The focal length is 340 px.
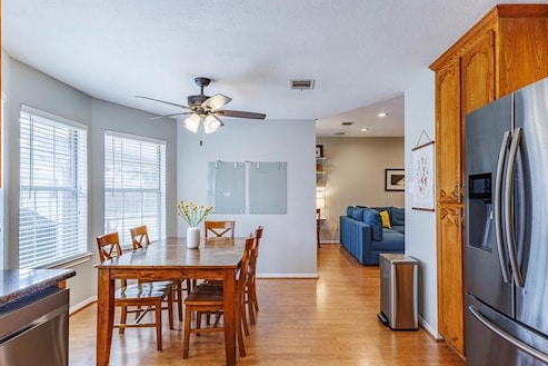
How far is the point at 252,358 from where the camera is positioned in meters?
2.55

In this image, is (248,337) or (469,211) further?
(248,337)

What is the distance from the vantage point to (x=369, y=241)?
5922mm

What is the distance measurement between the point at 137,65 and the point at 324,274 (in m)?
3.96

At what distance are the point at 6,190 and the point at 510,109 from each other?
3.60m

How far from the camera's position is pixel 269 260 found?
5.16 meters

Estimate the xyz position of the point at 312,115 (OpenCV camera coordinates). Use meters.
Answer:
(0.56, -0.97, 5.00)

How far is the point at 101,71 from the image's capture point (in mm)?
3224

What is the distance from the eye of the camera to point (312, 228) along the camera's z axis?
5.17m

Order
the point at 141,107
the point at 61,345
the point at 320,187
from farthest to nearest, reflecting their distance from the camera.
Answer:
the point at 320,187 > the point at 141,107 > the point at 61,345

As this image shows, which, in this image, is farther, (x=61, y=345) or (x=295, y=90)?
(x=295, y=90)

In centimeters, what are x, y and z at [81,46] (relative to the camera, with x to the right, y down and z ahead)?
(-149, -105, 267)

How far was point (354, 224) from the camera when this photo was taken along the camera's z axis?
656cm

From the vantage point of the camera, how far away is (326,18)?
2272 mm

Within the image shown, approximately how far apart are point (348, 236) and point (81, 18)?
605cm

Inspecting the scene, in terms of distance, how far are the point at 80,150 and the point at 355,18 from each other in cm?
325

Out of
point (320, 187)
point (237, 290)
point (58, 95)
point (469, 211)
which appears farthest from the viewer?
point (320, 187)

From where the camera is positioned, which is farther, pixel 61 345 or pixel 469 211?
pixel 469 211

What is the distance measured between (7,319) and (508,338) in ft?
6.72

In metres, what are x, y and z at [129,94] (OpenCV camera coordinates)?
(-1.65, -1.01, 3.93)

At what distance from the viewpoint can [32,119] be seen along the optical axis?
10.5 ft

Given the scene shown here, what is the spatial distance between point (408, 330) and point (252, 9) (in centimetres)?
297

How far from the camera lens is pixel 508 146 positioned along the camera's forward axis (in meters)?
1.57
